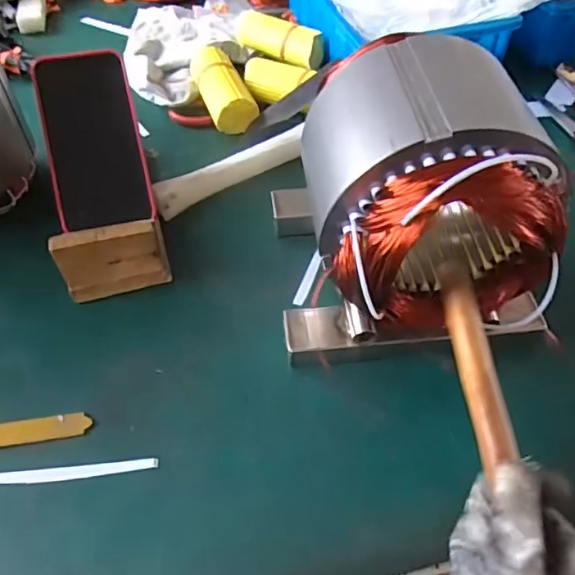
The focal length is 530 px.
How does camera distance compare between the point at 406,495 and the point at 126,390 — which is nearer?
the point at 406,495

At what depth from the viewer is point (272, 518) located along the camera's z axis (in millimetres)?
345

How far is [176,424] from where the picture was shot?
38.4 centimetres

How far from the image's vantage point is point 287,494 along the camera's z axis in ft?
1.162

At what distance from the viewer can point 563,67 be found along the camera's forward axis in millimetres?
649

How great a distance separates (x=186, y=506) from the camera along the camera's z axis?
34.6cm

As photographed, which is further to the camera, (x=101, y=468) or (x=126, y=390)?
(x=126, y=390)

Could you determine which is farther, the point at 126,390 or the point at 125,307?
the point at 125,307

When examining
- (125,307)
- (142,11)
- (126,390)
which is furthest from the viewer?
(142,11)

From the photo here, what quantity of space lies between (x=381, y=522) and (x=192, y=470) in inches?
5.11

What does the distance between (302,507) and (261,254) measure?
22.7 cm

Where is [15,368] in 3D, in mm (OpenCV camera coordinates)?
(-213, 64, 416)

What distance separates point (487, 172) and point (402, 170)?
0.045 metres

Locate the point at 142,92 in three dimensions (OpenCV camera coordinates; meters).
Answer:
(-0.173, -0.233, 0.634)

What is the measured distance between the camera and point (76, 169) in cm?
51.8

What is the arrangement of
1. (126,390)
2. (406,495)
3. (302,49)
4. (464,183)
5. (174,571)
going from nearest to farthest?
(464,183), (174,571), (406,495), (126,390), (302,49)

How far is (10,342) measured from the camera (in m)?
0.430

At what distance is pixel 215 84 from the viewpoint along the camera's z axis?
0.591 meters

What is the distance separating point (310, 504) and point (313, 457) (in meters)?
0.031

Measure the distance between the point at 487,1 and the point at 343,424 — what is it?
0.469 m

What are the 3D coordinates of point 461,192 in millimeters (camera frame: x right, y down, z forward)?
(95, -52, 288)

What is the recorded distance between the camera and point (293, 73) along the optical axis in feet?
1.987

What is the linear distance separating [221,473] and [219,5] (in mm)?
664
